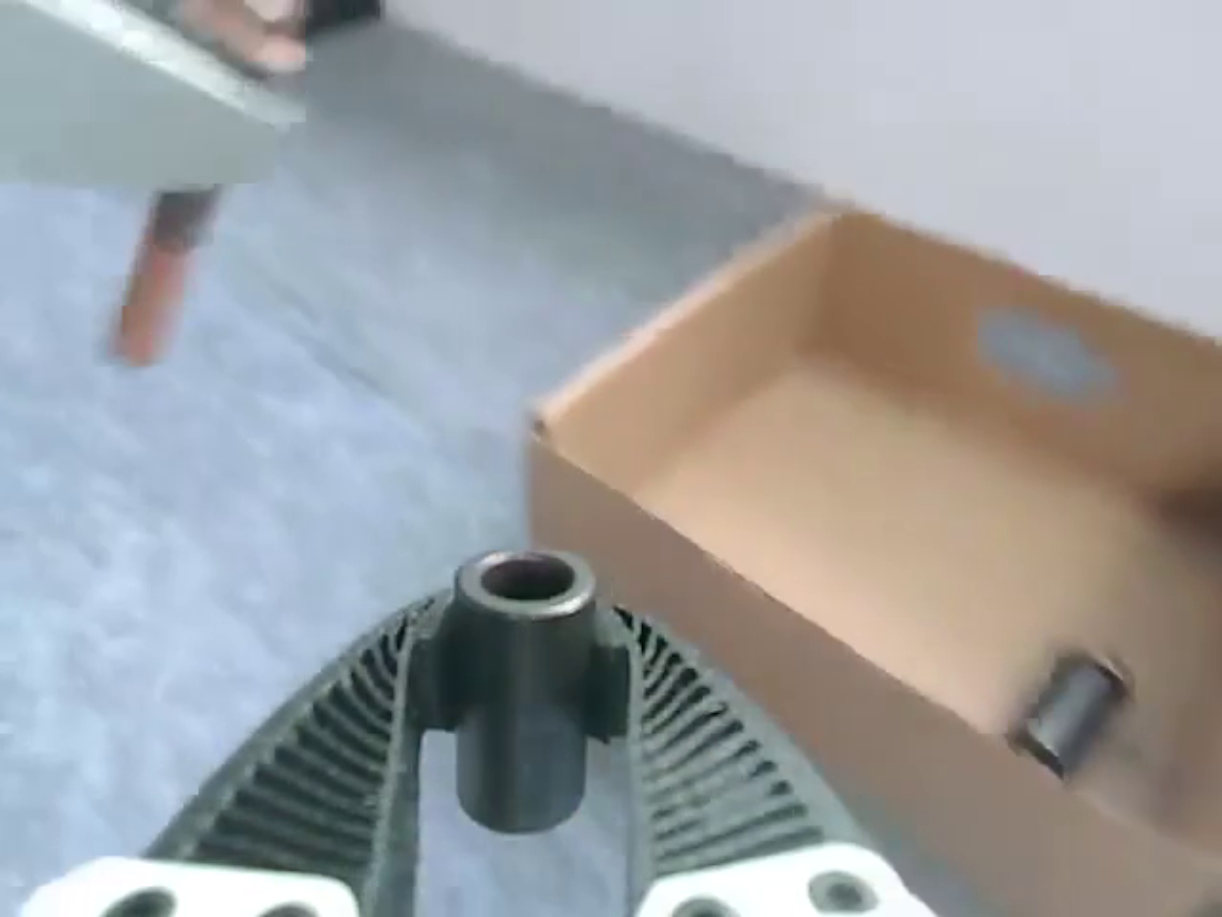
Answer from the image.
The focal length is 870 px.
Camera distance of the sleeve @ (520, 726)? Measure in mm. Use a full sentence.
From the viewpoint of this photo, the sleeve @ (520, 726) is 107 mm away.
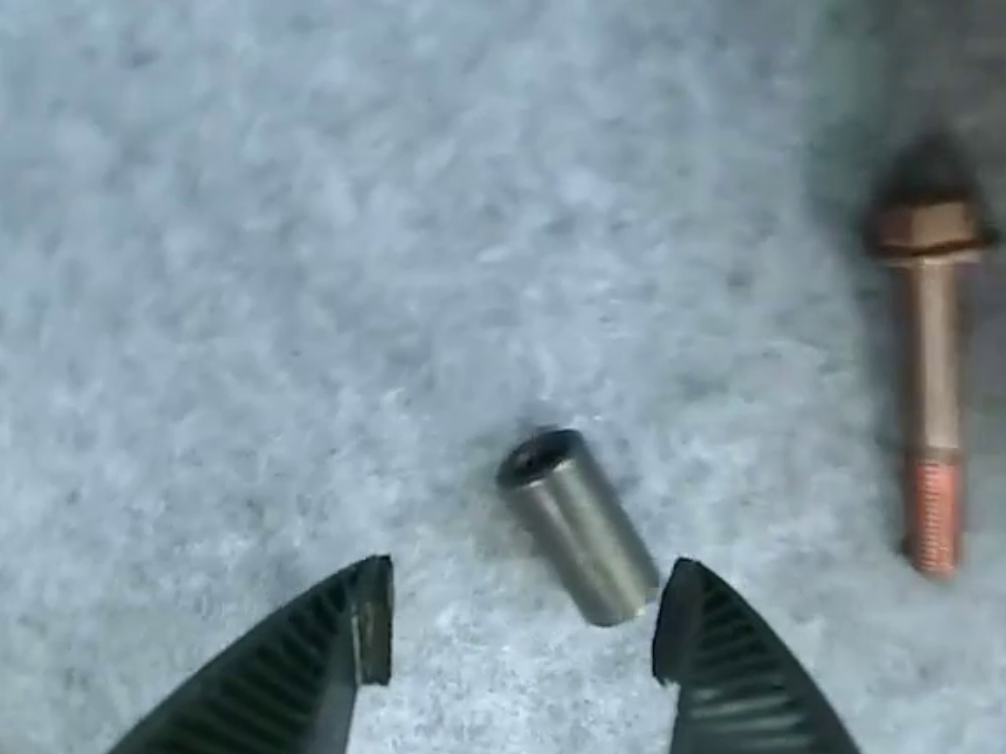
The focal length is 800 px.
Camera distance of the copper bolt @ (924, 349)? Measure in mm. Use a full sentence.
From the viewpoint of this photo, the copper bolt @ (924, 349) is 154 mm away.
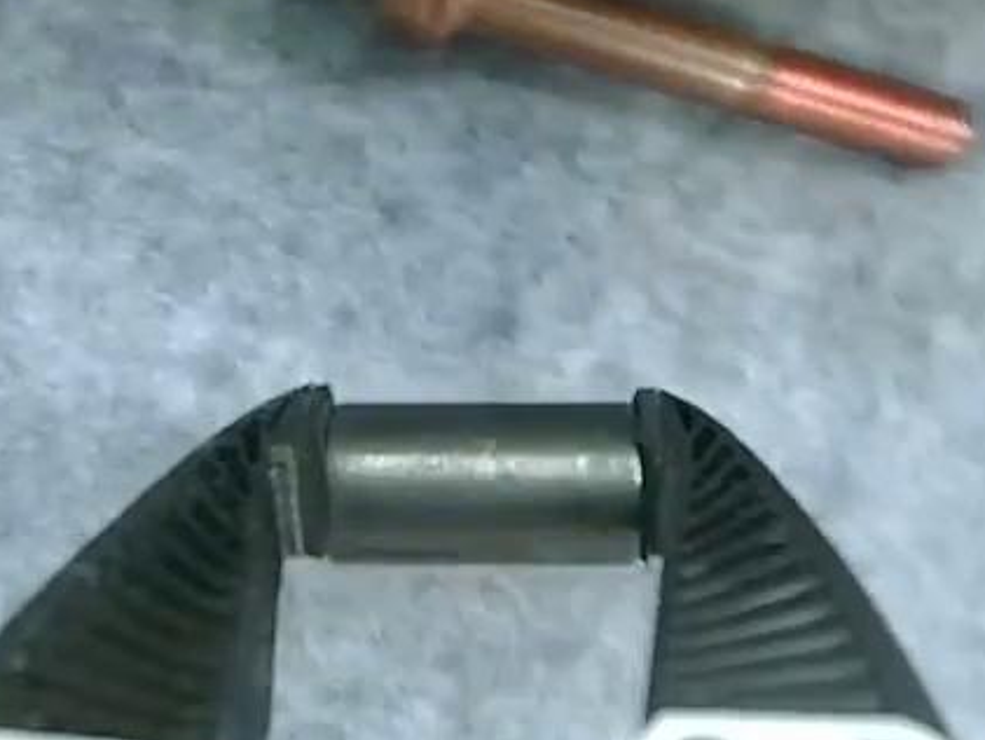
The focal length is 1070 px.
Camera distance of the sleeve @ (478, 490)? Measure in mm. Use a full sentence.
From the viewpoint of this photo, the sleeve @ (478, 490) is 109 mm away.
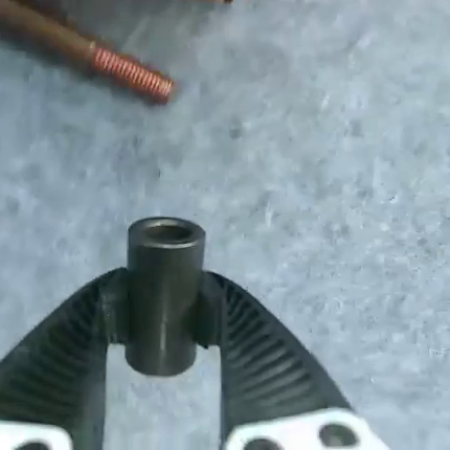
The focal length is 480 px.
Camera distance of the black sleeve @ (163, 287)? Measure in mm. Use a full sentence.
From the viewpoint of this photo, the black sleeve @ (163, 287) is 110 mm away.
